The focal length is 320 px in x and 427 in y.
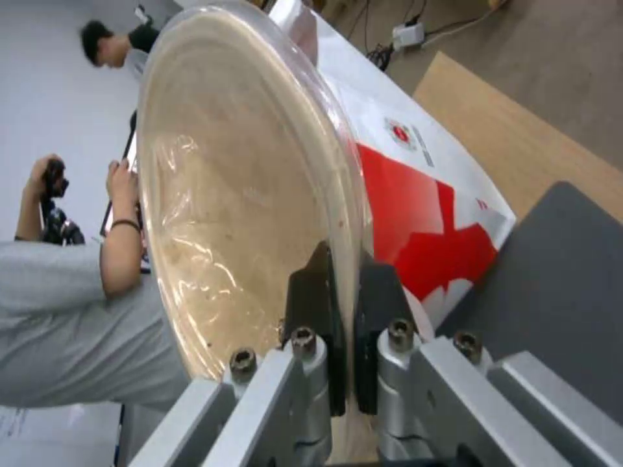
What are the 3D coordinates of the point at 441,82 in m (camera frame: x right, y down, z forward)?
(0.250, -0.222, 0.601)

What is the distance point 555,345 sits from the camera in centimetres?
34.9

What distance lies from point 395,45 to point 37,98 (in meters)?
3.281

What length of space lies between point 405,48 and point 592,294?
1.818m

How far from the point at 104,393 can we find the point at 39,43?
3.770 m

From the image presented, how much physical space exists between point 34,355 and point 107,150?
297.8 cm

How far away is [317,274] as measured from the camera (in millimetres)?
127

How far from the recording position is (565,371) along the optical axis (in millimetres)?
336

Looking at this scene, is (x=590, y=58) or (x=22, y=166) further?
(x=22, y=166)

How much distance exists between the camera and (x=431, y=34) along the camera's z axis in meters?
1.750

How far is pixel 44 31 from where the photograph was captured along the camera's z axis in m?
3.260

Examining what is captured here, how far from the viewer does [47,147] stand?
2.816 meters

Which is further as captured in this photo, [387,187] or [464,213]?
[464,213]

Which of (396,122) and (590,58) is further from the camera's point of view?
(590,58)

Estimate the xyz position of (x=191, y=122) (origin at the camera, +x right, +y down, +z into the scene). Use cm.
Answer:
(-6.8, -4.9, 17.8)

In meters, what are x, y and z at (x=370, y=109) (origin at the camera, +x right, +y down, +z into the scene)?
(0.065, -0.105, 0.346)

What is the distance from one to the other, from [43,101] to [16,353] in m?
3.217

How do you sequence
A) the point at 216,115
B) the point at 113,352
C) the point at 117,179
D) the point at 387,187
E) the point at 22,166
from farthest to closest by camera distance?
the point at 22,166 > the point at 117,179 > the point at 113,352 > the point at 387,187 > the point at 216,115

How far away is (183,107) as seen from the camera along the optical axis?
174mm

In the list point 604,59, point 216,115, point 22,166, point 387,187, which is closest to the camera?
point 216,115

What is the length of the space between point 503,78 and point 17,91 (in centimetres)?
388.5

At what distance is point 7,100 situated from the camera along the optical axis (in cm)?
279.6

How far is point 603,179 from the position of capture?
1.177 feet
